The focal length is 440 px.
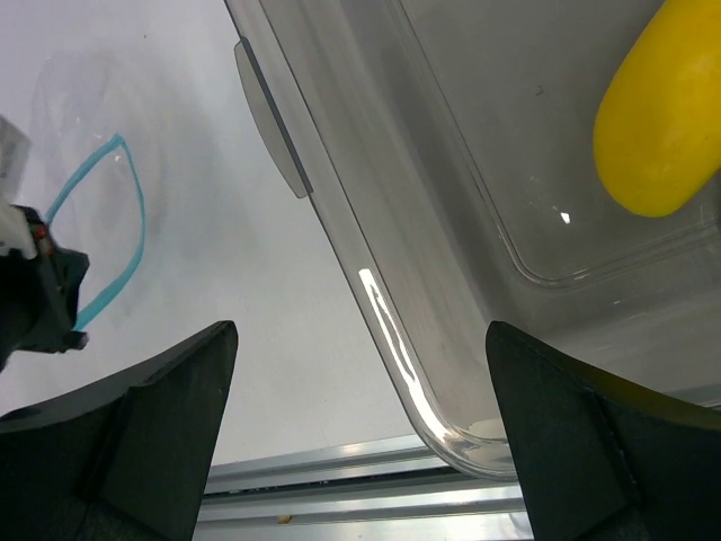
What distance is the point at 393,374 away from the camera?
8.67 inches

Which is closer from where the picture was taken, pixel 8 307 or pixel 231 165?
pixel 8 307

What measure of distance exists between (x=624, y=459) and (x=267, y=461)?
0.37 m

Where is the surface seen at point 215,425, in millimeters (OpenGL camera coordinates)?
(-44, -44, -130)

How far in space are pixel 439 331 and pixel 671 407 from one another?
225 mm

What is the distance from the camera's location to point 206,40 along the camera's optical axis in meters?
0.35

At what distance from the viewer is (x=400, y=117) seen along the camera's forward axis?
0.29 metres

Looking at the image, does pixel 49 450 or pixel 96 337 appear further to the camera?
pixel 96 337

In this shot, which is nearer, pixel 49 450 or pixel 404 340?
pixel 49 450

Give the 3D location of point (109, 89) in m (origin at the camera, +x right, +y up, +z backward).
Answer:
(-0.235, 0.171, -0.402)

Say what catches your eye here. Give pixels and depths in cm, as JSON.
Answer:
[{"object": "yellow fruit", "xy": [659, 125], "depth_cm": 18.8}]

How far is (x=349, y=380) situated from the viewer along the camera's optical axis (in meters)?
0.34

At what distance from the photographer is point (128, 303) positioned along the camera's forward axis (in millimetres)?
435

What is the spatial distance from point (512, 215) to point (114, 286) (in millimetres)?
386

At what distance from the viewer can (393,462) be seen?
13.19 inches

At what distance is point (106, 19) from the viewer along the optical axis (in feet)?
1.28

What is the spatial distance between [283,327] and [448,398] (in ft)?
0.56

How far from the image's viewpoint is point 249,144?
34.5 cm
